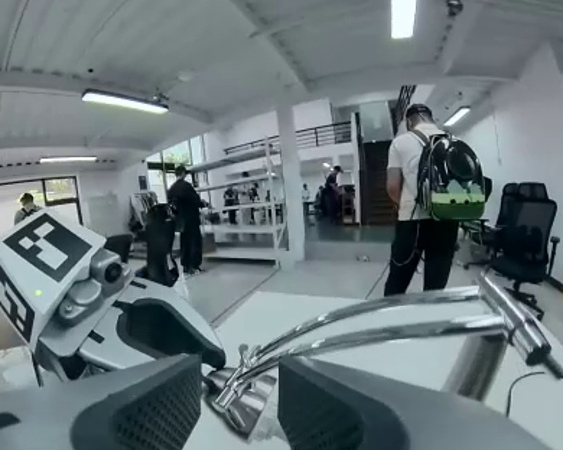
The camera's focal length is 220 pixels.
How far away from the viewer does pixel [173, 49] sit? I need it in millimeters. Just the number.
1914
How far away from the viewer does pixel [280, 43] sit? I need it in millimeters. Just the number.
2199
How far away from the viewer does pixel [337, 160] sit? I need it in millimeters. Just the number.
4795
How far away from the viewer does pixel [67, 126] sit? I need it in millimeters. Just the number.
2432
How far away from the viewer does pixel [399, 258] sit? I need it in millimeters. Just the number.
1430
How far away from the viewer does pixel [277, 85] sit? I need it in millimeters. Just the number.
3197
